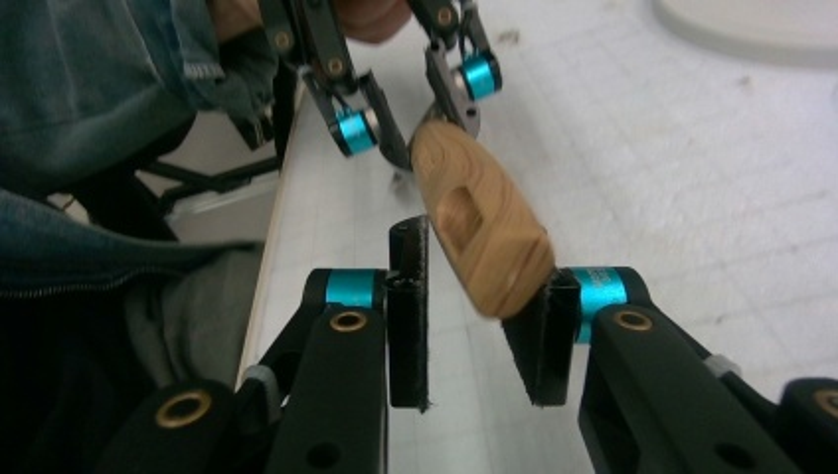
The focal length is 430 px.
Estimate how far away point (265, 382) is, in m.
0.066
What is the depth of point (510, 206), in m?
0.083
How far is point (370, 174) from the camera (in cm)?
25.4
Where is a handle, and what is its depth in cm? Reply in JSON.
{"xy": [491, 232], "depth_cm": 8.1}
